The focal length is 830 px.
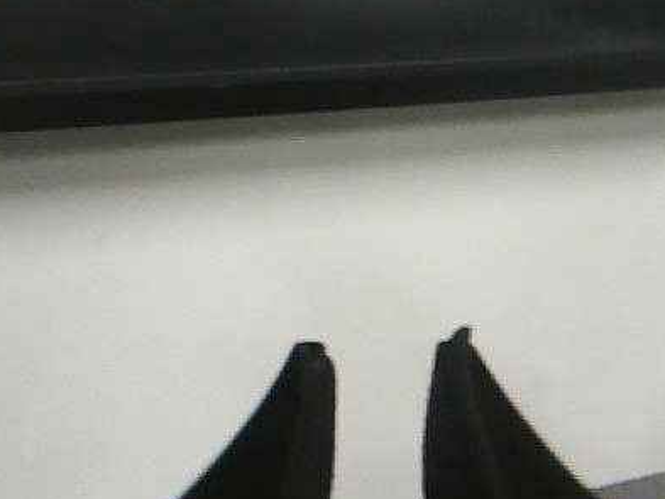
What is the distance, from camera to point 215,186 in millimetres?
455

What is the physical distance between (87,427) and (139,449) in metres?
0.032

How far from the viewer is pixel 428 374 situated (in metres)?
0.531

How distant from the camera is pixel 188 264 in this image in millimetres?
465

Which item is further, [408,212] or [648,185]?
[648,185]

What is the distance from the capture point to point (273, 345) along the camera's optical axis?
0.494 m

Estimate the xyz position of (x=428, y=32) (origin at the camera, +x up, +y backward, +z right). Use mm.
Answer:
(108, -408, 48)

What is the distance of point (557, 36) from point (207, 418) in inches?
11.45

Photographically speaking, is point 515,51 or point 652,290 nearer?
point 515,51

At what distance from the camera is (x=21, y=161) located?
16.74 inches

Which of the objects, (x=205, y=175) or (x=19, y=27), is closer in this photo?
(x=19, y=27)

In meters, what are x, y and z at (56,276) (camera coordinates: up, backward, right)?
(-0.013, -0.447, -0.142)

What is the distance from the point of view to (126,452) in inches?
19.33

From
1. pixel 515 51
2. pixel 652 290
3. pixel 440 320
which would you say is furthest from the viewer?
pixel 652 290

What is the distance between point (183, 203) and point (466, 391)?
370 millimetres

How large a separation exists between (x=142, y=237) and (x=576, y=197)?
0.865 feet

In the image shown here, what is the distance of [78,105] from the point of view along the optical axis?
361 mm

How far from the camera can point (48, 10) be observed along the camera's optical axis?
0.366 meters

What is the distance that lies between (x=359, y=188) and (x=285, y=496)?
1.326 feet

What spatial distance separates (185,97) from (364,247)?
0.161 meters

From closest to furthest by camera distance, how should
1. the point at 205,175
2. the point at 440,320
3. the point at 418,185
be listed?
the point at 205,175 → the point at 418,185 → the point at 440,320

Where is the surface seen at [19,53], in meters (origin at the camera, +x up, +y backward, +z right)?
(0.085, -0.363, -0.134)

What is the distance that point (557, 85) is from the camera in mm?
423
